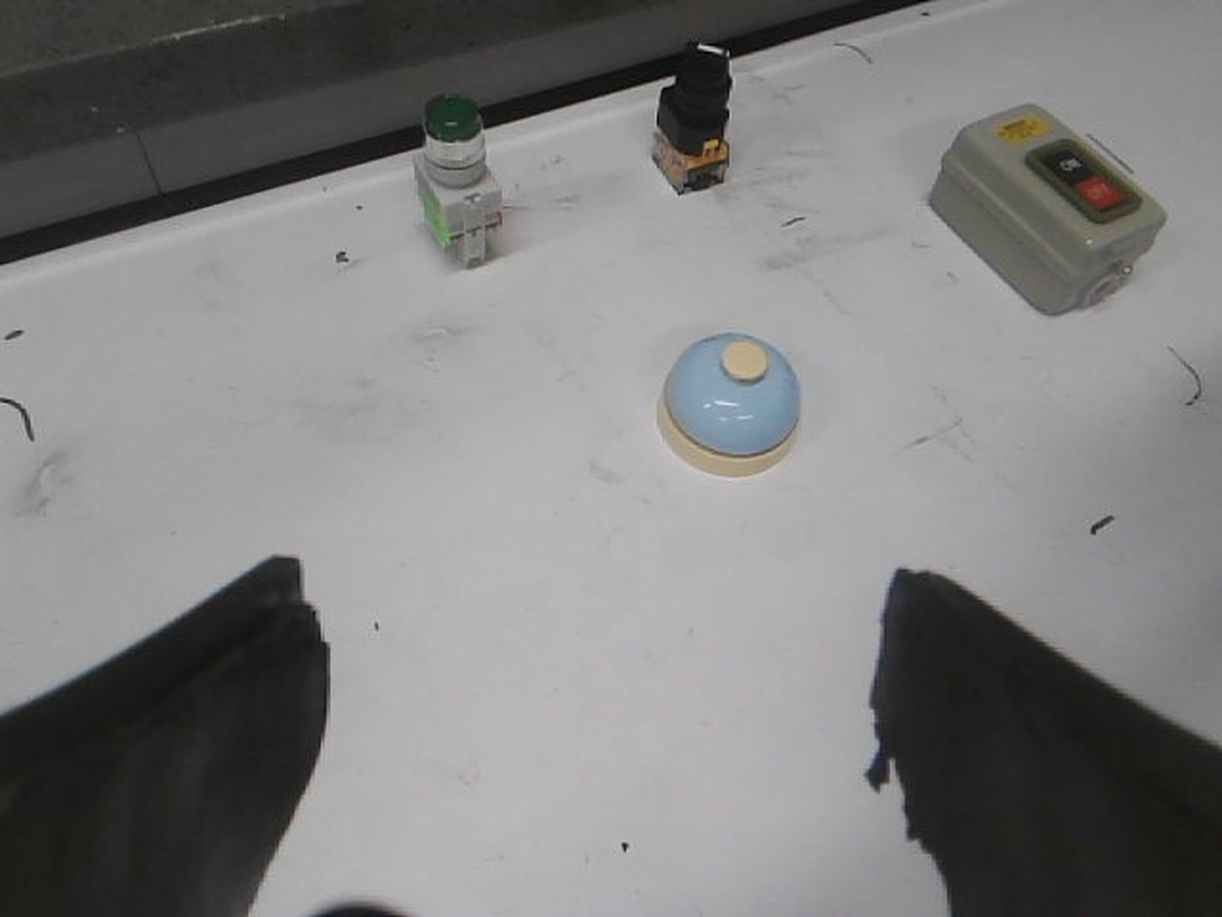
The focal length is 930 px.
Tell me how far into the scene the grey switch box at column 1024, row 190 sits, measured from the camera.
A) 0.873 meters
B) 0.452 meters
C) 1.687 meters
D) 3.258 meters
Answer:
B
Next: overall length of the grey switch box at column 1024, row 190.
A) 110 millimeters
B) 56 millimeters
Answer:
A
